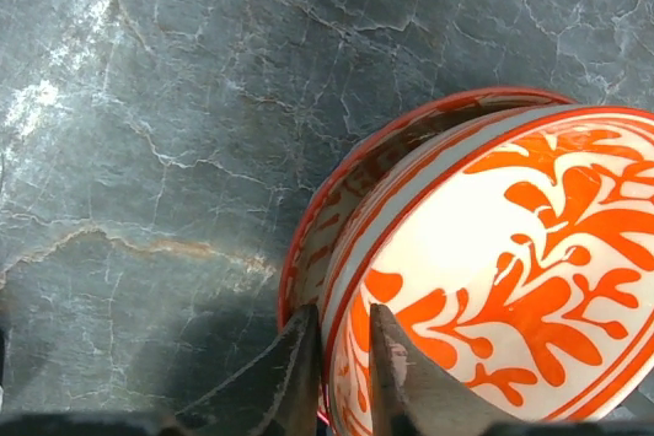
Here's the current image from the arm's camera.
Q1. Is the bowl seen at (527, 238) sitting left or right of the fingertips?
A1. right

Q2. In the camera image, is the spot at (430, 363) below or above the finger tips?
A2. below

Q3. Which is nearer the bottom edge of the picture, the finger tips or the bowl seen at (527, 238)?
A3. the finger tips

